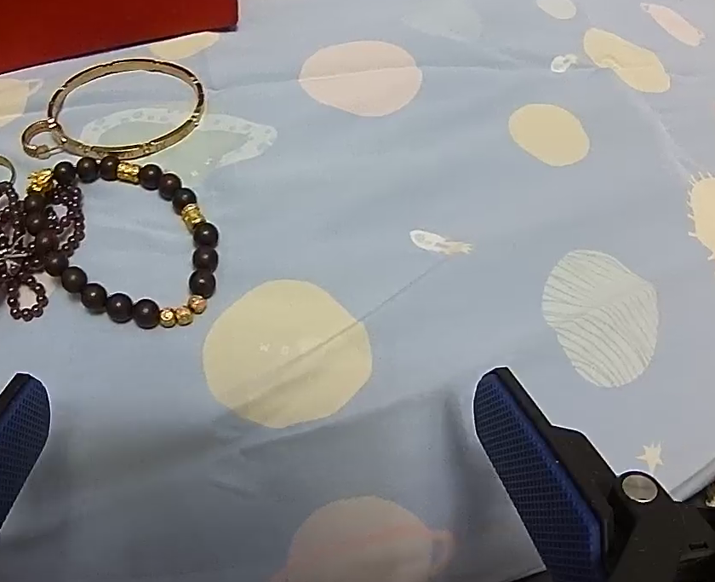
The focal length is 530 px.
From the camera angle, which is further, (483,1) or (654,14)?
(654,14)

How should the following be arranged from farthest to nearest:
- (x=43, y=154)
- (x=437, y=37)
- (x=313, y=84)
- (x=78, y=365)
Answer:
(x=437, y=37)
(x=313, y=84)
(x=43, y=154)
(x=78, y=365)

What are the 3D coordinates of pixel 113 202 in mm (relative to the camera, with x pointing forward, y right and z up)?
(157, -79, 28)

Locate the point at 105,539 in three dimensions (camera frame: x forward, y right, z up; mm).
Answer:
(111, -60, -65)

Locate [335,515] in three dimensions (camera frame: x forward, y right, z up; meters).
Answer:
(0.124, -0.004, -0.056)

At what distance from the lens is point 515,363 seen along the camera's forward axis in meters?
0.15

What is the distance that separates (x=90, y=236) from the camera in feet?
0.49

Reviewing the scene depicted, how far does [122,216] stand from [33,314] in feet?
0.14

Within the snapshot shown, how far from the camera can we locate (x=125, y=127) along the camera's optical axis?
173 millimetres

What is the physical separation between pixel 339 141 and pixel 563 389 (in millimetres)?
110

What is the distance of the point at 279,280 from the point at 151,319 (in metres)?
0.04

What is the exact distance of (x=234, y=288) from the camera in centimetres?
14.9

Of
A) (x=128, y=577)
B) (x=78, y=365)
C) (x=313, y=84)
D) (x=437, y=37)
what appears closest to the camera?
(x=128, y=577)

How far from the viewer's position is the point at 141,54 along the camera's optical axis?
0.19 m

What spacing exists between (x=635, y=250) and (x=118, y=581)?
19.0 cm

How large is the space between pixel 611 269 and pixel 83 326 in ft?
0.56

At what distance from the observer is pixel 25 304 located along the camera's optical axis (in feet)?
0.45

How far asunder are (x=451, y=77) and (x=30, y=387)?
0.19 metres

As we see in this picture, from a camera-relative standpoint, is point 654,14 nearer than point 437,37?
No

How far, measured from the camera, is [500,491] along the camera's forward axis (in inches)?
5.13

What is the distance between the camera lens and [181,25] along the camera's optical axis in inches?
7.64

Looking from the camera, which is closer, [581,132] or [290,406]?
[290,406]

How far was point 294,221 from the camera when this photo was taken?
16.2 cm
